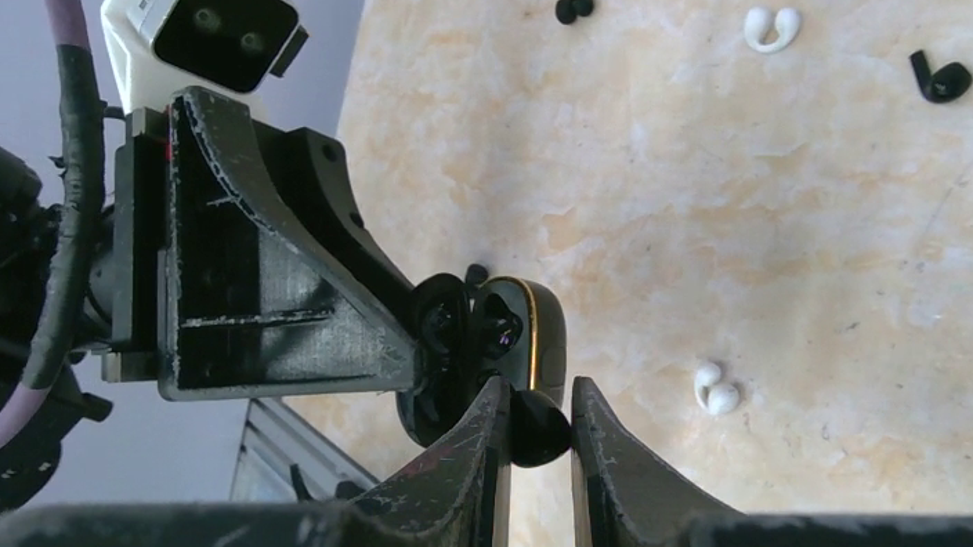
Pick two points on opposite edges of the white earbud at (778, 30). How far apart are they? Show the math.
Physical size ≈ 2.7 cm
Opposite edges: (744, 29), (797, 31)
Size in the image = sqrt((797 - 744)^2 + (31 - 29)^2) = 53 px
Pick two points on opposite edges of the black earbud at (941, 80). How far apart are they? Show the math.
Physical size ≈ 2.4 cm
Opposite edges: (914, 72), (966, 89)
Size in the image = sqrt((966 - 914)^2 + (89 - 72)^2) = 55 px
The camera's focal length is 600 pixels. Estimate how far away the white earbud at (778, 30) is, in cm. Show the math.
Depth = focal length * physical size / size in the image = 600 * 2.7 / 53 = 30.6 cm
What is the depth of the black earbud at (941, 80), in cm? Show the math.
Depth = focal length * physical size / size in the image = 600 * 2.4 / 55 = 26.2 cm
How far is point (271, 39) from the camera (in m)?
0.225
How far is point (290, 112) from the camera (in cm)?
61.1
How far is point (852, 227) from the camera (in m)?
0.286
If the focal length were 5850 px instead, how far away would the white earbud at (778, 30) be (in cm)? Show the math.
Depth = focal length * physical size / size in the image = 5850 * 2.7 / 53 = 298.0 cm
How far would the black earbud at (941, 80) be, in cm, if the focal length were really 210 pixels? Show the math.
Depth = focal length * physical size / size in the image = 210 * 2.4 / 55 = 9.2 cm
